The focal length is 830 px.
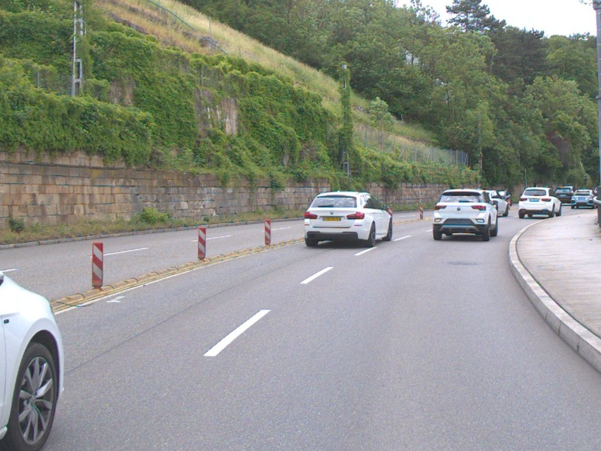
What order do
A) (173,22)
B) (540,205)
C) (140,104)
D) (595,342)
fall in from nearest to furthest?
(595,342) → (140,104) → (540,205) → (173,22)

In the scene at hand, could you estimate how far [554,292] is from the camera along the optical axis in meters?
11.2

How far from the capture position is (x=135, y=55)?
34560 mm

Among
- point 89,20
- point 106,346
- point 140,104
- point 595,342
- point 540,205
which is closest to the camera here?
point 595,342

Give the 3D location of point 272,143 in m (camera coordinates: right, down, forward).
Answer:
(-1.48, -4.13, 44.07)

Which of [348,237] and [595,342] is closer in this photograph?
[595,342]

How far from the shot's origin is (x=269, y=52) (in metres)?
79.6

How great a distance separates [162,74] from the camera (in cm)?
3605

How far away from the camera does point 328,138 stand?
54.5 m

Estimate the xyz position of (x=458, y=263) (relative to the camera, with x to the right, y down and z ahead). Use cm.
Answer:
(335, 77, 1757)

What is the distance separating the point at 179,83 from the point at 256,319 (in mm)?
28413

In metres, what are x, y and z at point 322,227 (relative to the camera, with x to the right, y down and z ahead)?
(0.58, 0.05, 21.49)

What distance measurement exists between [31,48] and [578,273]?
24530mm

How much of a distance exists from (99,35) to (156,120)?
3.96m

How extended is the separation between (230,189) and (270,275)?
2281 centimetres

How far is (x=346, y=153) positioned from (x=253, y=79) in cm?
1009

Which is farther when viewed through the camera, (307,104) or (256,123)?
(307,104)

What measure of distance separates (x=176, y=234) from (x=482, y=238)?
1017 centimetres

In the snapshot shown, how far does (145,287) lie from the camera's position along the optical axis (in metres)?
13.4

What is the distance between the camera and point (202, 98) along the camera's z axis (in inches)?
1528

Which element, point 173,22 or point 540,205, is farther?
point 173,22

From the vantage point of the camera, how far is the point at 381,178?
5602 centimetres

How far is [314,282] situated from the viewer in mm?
13851
